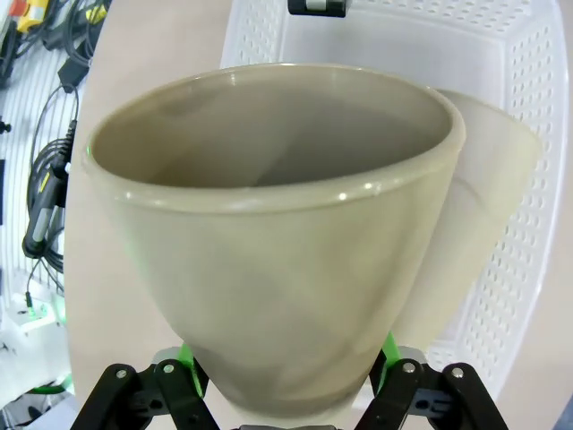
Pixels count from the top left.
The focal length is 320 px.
Q1. Verify: the point at (519,340) has smaller depth from the camera than the point at (484,52).
A1. yes

Q2. From this vantage point, how far off is the point at (47,408)?
A2. 161.2 cm

Q3. Depth comparison between the point at (534,105) and the point at (280,26): which is farther?
A3. the point at (280,26)

Q4. please estimate depth for the point at (517,404)
A4. 22.9 cm

Q5. Estimate, in the real 3D scene, the distance from the point at (280,26) to the point at (534,105).
A5. 20.7 cm

Q6. How much is the distance from the point at (517,404) to the point at (550,281)?
A6. 12.9 cm

Q7. For this image, is the point at (550,281) less than 40 cm away from the camera?
A7. yes

